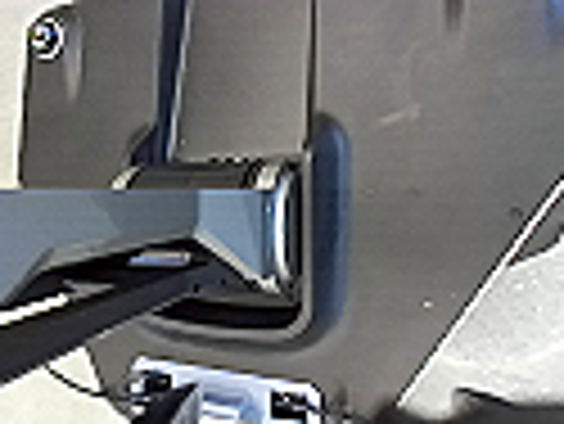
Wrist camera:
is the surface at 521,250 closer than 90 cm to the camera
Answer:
yep
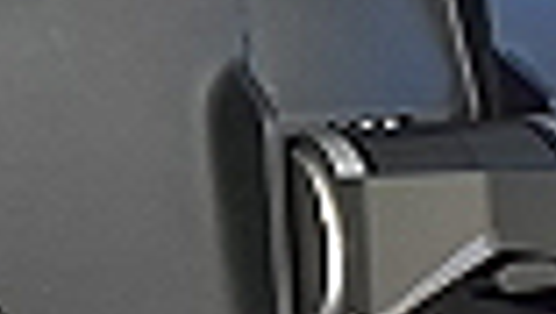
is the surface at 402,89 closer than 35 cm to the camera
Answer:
nope
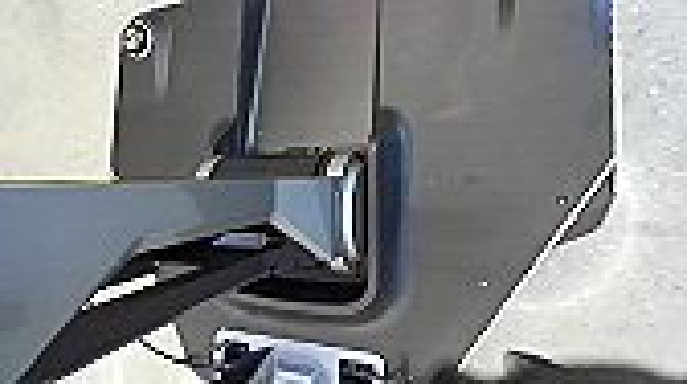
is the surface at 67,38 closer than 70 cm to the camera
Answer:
nope
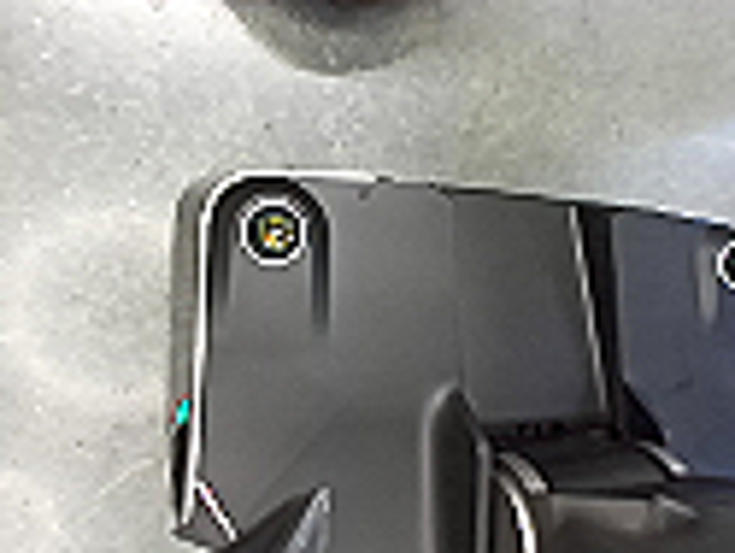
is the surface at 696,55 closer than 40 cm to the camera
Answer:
nope
